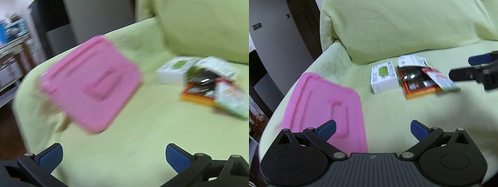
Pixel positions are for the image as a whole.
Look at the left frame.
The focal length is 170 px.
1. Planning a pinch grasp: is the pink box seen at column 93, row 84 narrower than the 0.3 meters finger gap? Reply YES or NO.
YES.
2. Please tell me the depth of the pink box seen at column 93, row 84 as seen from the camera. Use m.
The depth is 0.37 meters.
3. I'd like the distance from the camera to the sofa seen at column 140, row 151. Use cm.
Approximately 27 centimeters.
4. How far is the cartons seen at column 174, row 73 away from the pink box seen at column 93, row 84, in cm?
Somewhere around 20 centimeters.
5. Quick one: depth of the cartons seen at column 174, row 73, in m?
Maybe 0.39 meters.
